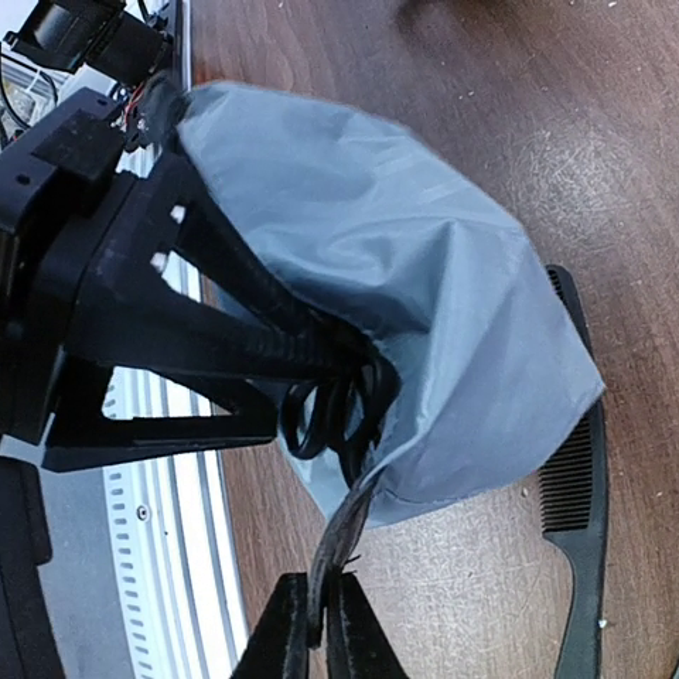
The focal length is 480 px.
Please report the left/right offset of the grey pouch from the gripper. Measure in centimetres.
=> 1.3 to the right
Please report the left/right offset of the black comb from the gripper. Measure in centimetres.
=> 9.9 to the right
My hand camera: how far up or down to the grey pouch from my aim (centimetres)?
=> 6.4 up
